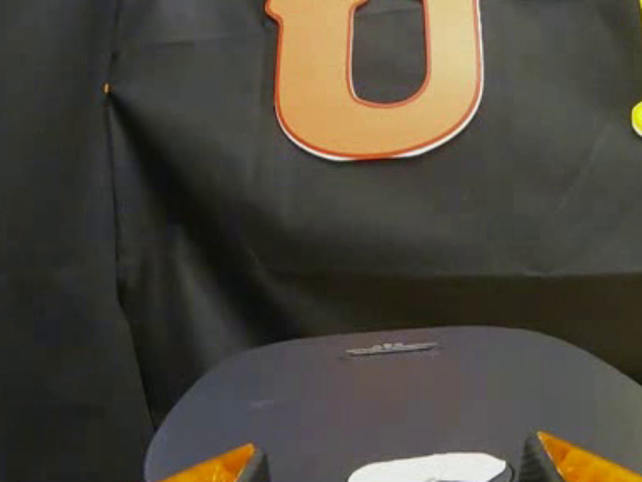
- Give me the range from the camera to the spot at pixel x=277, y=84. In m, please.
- Roughly 0.650 meters.
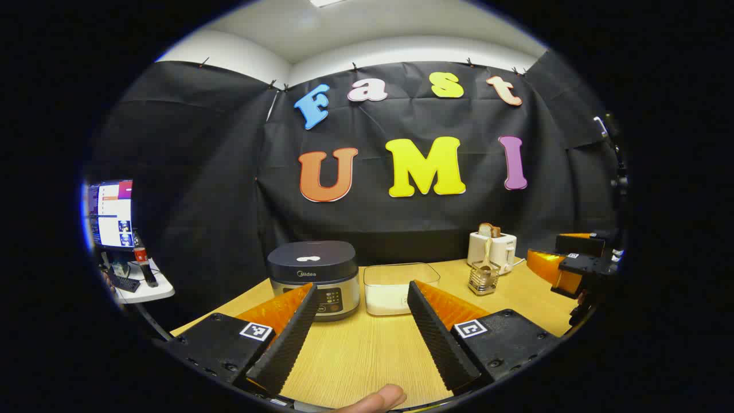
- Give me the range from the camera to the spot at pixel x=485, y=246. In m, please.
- Roughly 0.470 meters.
